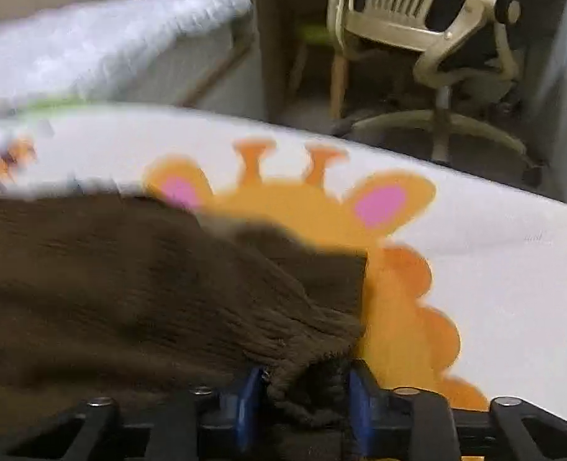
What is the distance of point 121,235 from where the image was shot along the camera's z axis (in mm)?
171

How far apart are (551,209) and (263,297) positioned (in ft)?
0.651

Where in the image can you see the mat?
(544, 263)

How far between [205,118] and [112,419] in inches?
12.10

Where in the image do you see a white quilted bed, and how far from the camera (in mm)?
(79, 46), 750 mm

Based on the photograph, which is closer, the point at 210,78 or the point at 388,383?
the point at 388,383

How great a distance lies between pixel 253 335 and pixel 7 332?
0.093 metres

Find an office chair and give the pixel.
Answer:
(426, 9)

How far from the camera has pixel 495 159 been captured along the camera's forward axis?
131.9 centimetres

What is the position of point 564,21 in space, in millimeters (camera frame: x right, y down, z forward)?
(839, -657, 1118)

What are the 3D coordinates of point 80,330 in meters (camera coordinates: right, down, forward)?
(-0.072, 0.034, 0.149)

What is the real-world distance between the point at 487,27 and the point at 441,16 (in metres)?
0.115

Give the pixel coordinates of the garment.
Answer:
(97, 288)

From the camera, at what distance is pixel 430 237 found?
238 mm

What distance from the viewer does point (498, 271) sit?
21.6cm

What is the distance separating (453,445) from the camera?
0.068 metres

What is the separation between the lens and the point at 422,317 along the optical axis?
0.651 feet

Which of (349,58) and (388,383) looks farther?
(349,58)

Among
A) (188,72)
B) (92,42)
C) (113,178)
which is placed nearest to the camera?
(113,178)

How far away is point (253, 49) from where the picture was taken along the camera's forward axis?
1339 mm

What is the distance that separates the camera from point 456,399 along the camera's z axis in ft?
0.536
